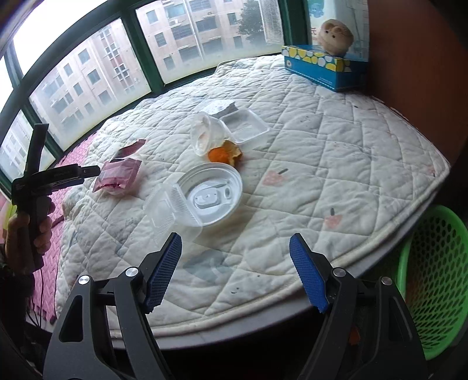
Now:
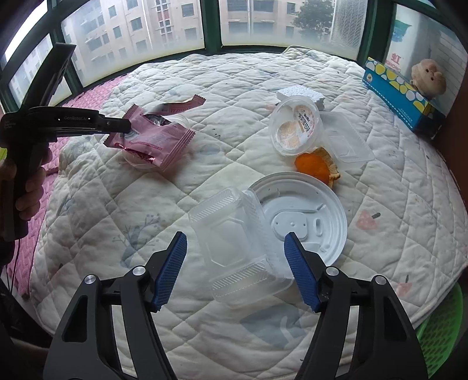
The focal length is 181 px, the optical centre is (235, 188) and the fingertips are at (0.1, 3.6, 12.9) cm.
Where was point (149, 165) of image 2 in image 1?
[120, 190]
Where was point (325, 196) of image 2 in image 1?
[227, 171]
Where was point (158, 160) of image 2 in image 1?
[123, 185]
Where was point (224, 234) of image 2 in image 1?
[159, 210]
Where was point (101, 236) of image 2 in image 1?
[101, 244]
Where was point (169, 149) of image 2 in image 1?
[128, 176]
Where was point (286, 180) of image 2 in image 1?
[201, 171]
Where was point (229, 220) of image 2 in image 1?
[161, 201]
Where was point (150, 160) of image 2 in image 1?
[119, 187]
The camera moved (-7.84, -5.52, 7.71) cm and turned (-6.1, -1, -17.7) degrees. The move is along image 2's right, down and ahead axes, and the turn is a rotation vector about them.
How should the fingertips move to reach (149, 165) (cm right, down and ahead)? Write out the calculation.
Match in image 1: (120, 190)
Lens distortion: too large to triangulate
Depth ≈ 18.8 cm
Right of the camera ≈ -9.7 cm
Down from the camera ≈ -2.6 cm
Offset = (right, down, depth) − fingertips = (-9.7, -2.6, 18.8) − (0.1, 3.6, 12.9) = (-9.8, -6.2, 5.9) cm
Between the fingers? no
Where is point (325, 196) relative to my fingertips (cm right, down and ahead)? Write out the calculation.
Match in image 1: (227, 171)
Lens distortion: too large to triangulate
Depth ≈ 15.3 cm
Right of the camera ≈ 8.3 cm
Down from the camera ≈ 0.7 cm
Offset = (right, down, depth) − fingertips = (8.3, 0.7, 15.3) − (0.1, 3.6, 12.9) = (8.2, -2.9, 2.4) cm
Between the fingers? no
